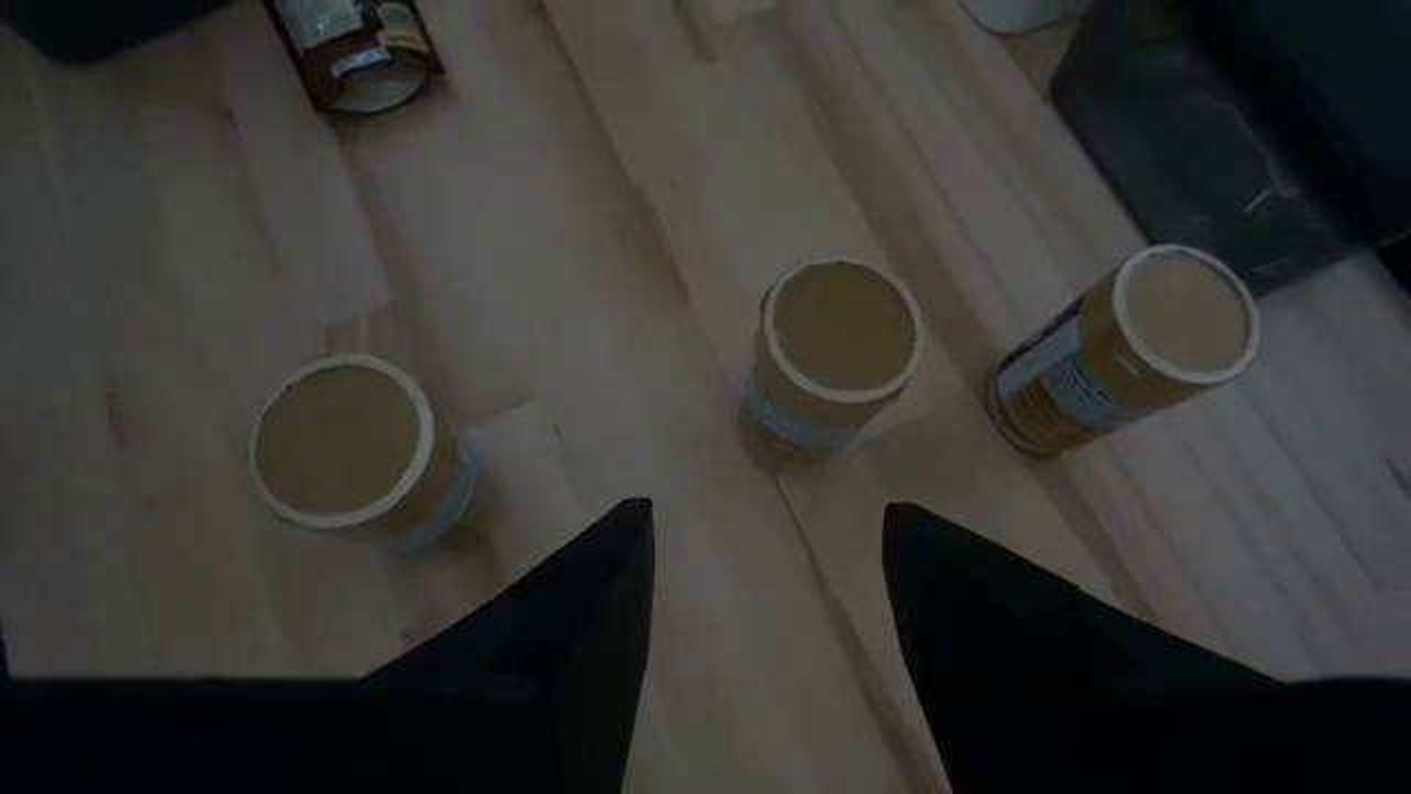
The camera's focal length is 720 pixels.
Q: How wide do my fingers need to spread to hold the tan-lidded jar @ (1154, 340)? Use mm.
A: 54
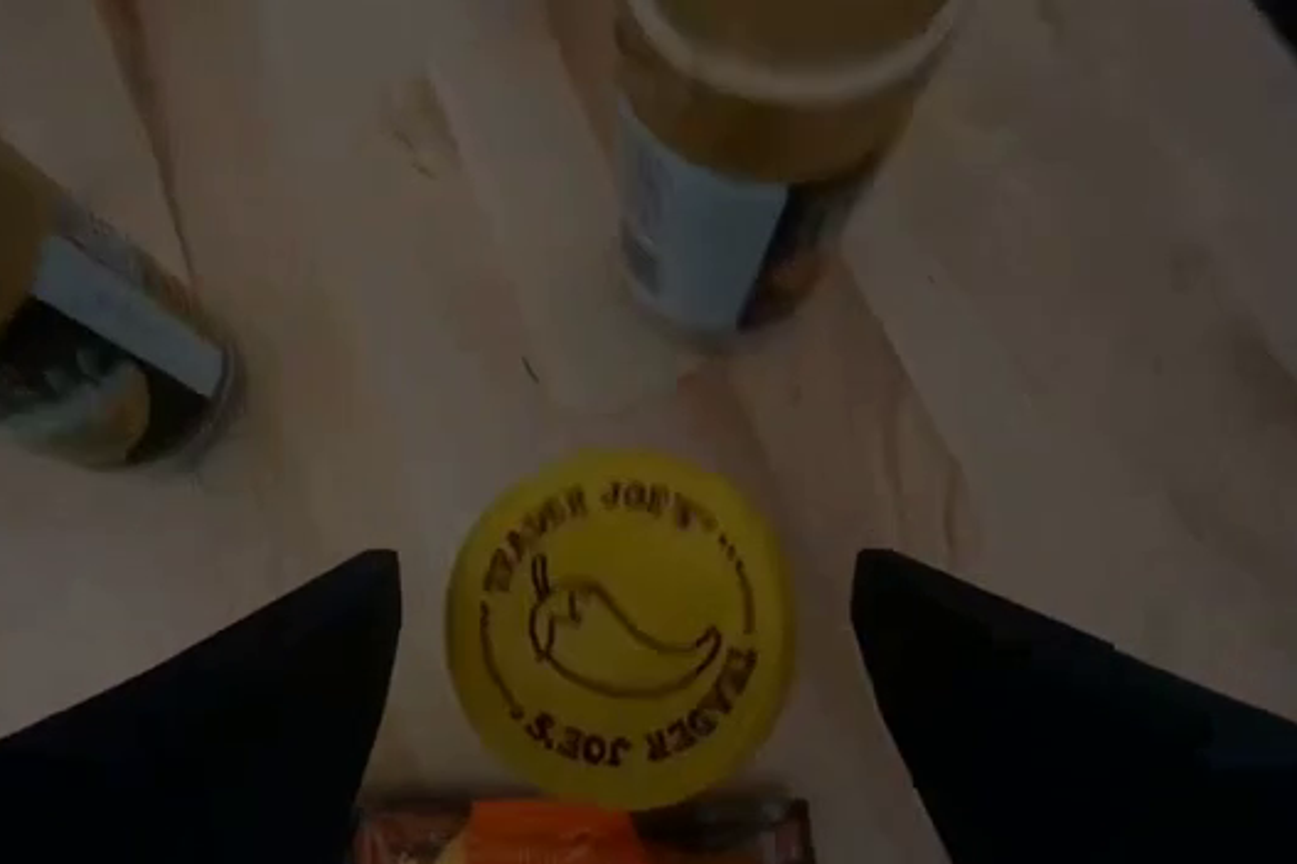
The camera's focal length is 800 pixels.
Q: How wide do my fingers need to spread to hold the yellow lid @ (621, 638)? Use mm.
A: 47
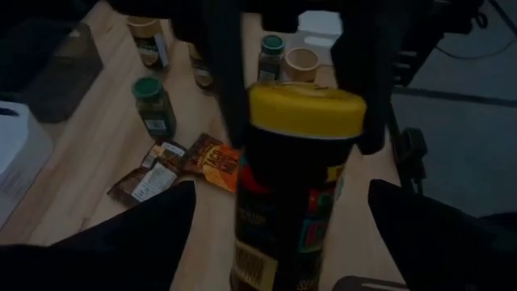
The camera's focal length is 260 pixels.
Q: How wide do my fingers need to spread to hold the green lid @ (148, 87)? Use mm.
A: 43
